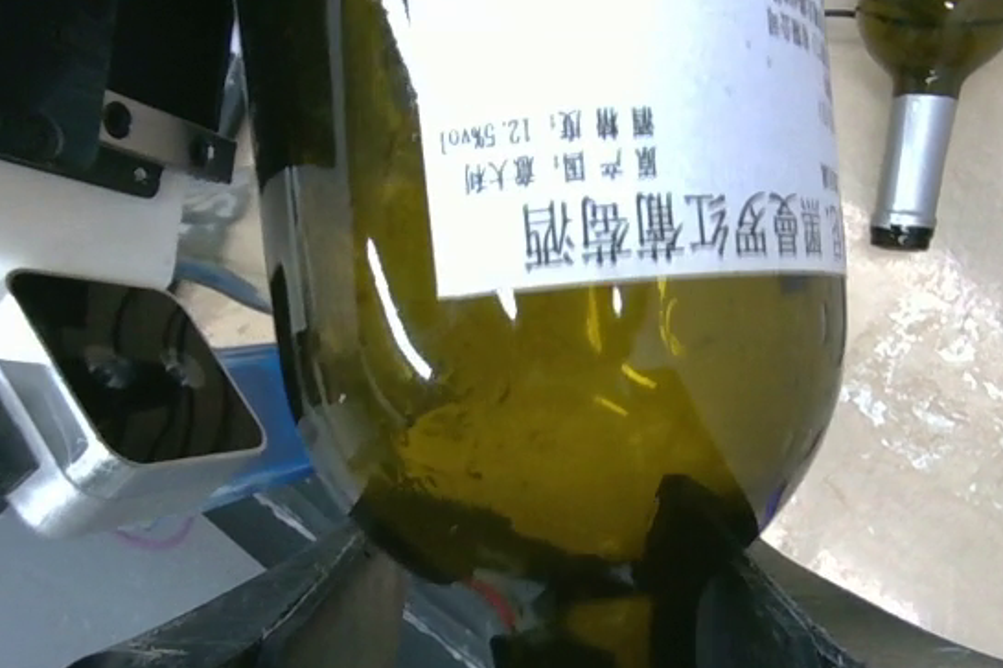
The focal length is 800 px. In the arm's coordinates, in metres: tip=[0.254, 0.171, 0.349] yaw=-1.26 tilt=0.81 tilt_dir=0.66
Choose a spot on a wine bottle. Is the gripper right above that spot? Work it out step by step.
Wine bottle: at (543, 124)
Going straight down, the gripper lands at: (534, 551)
Error right in the picture ≈ 0.021 m
Error up in the picture ≈ 0.061 m
Picture right, in the arm's axes = (cos(yaw), sin(yaw)) = (cos(-1.26), sin(-1.26)) = (0.306, -0.952)
Picture up, in the arm's axes = (-sin(yaw), cos(yaw)) = (0.952, 0.306)
Move = error right × picture right + error up × picture up = 0.021 × (0.306, -0.952) + 0.061 × (0.952, 0.306) = (0.064, -0.001) m
Goal = tip + move = (0.254, 0.171) + (0.064, -0.001) = (0.318, 0.170) m
Length of the move = √(0.064² + (-0.001)²) = 0.064 m
Lined up (within 0.02 m)? 0.064 ≥ 0.02, so no
